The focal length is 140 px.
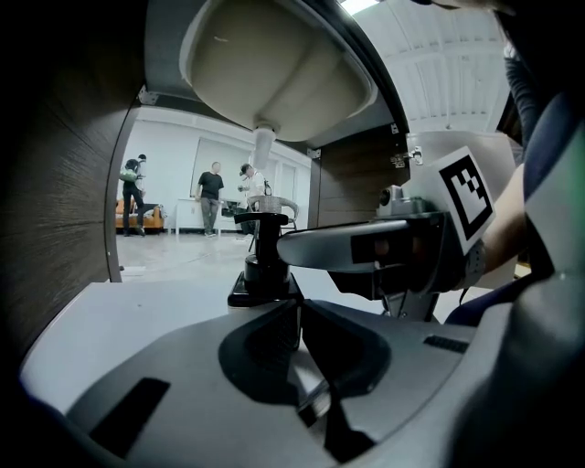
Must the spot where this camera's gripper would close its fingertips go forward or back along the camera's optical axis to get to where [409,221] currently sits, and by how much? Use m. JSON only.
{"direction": "back", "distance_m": 0.031}

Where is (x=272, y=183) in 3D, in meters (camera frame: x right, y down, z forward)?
(-0.713, -1.689, 4.407)

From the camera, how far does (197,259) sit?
104.7 centimetres

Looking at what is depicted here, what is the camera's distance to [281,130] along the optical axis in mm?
309

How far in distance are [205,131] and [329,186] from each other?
164.74 inches

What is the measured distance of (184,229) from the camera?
267.9 cm

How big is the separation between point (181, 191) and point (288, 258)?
12.746ft

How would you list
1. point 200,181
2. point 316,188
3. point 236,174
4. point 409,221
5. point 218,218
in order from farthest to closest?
1. point 236,174
2. point 218,218
3. point 200,181
4. point 316,188
5. point 409,221

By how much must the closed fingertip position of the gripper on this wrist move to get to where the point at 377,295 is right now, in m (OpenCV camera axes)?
(0.088, 0.018, 0.027)

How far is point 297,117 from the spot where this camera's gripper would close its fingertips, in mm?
371

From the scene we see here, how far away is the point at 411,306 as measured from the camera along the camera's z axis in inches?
3.63

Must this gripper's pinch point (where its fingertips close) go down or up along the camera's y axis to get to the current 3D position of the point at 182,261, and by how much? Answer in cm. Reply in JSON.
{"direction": "down", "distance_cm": 17.0}

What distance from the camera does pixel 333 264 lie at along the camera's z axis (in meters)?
0.097

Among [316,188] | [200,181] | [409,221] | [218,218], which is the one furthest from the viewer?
[218,218]

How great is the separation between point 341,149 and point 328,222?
12.99 inches

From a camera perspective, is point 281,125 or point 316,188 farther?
point 316,188

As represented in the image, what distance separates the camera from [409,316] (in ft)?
0.301

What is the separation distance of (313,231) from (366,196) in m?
0.456

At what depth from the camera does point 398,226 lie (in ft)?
0.267

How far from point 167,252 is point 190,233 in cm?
203.6

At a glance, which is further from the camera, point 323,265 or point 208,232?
point 208,232

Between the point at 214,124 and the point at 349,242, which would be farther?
the point at 214,124

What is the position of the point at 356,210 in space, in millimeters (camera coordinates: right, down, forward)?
(235, -88, 495)

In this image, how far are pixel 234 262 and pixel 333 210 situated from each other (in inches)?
35.25

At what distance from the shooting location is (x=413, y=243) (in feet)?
0.274

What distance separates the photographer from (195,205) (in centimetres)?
255.8

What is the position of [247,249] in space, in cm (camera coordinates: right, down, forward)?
(-60.1, 19.5, 170.7)
